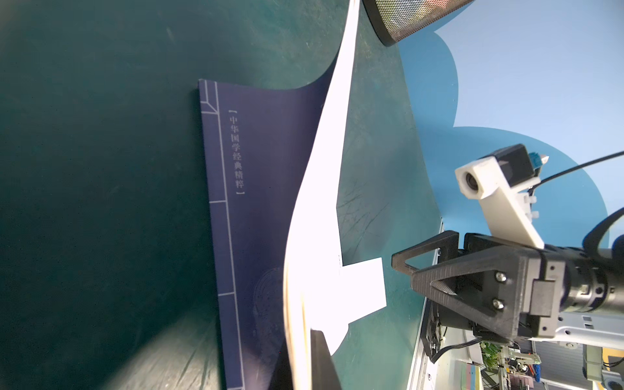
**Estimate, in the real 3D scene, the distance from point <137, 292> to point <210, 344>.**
Around 4.7 cm

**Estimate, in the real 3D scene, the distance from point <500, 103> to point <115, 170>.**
Around 68.1 cm

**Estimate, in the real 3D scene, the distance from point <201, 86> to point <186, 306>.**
Around 11.4 cm

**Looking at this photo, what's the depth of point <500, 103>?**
Around 49.2 cm

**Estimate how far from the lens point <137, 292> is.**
Around 9.6 cm

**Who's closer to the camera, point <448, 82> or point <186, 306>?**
Point <186, 306>

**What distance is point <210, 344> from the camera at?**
Around 11.8 cm

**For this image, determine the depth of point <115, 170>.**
Around 9.5 cm

